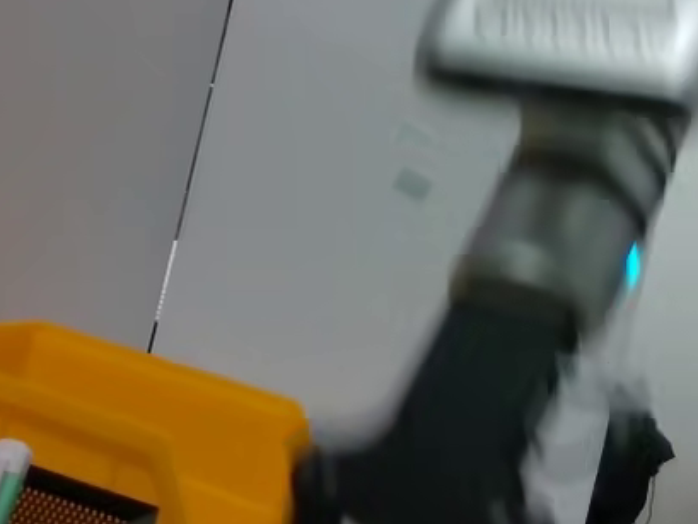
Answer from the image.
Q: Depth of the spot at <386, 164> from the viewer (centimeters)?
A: ~85.8 centimeters.
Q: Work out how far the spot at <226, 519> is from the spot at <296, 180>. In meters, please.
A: ~0.368 meters.
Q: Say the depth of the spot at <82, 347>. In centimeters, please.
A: ~61.6 centimeters.
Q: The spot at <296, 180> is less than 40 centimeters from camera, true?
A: No.
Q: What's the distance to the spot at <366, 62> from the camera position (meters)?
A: ~0.858 meters.
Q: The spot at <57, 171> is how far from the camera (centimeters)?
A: ~70.9 centimeters.
